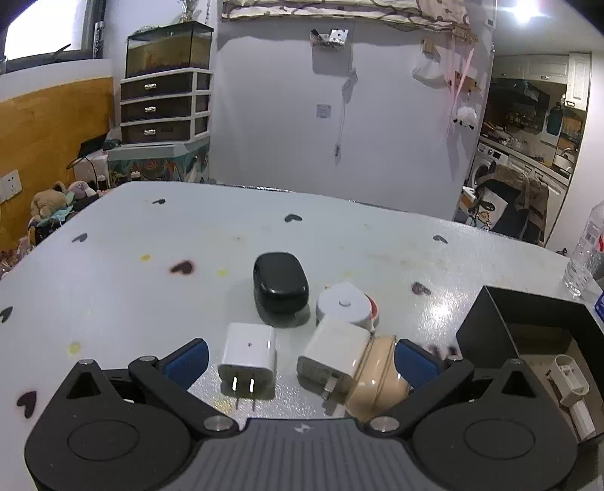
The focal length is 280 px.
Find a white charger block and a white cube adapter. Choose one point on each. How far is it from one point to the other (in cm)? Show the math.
White charger block: pixel (334, 352), depth ≈ 20.7 cm
White cube adapter: pixel (248, 357), depth ≈ 19.7 cm
Gap in the image plane ≈ 6.4 cm
Depth gap = 20.7 - 19.7 = 1.0 cm
Total distance = sqrt(gap in the image plane^2 + depth gap^2) = sqrt(6.4^2 + 1.0^2) = 6.5 cm
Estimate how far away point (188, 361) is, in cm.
11.1
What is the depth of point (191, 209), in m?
0.440
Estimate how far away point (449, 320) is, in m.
0.285
